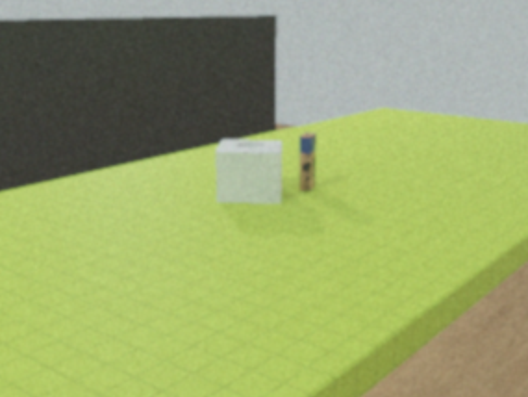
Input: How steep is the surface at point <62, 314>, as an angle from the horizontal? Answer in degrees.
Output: 0
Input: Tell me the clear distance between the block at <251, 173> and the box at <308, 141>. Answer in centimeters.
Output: 2
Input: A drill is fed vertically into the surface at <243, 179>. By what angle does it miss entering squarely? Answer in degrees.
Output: 90
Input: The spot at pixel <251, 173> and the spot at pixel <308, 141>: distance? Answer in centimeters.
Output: 8
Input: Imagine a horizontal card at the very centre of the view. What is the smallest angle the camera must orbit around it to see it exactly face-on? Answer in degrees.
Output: 74
